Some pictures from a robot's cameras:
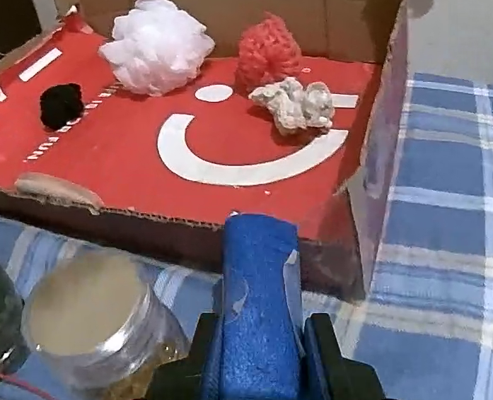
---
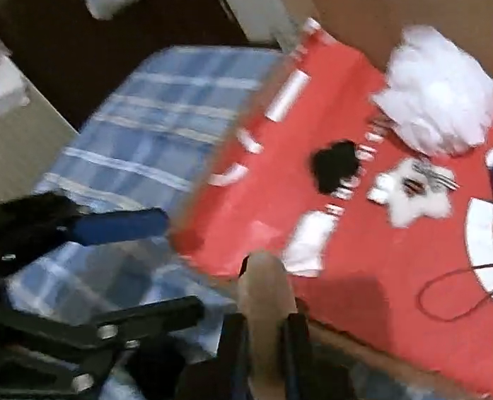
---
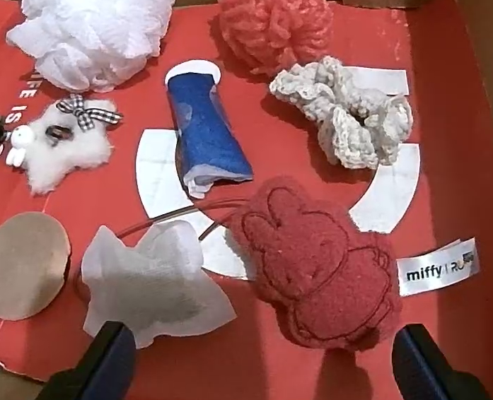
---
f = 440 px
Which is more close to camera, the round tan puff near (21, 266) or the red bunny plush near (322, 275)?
The red bunny plush
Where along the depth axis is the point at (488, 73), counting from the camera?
6.6 inches
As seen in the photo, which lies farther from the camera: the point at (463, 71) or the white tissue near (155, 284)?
The point at (463, 71)
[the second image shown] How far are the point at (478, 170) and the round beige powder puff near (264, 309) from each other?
10.2 inches
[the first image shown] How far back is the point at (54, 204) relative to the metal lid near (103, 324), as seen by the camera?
4.2 inches
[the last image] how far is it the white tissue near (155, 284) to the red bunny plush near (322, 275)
2.5 inches
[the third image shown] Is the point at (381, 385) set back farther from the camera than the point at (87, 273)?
Nope
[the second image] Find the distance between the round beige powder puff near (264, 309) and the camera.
4.7 inches
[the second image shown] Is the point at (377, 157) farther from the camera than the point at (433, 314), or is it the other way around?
The point at (377, 157)
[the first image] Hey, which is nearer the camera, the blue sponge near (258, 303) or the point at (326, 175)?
The blue sponge near (258, 303)
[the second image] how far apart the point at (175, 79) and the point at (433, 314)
18.1 inches
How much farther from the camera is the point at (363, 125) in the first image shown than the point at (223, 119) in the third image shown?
3.4 inches
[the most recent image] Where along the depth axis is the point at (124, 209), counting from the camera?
7.7 inches
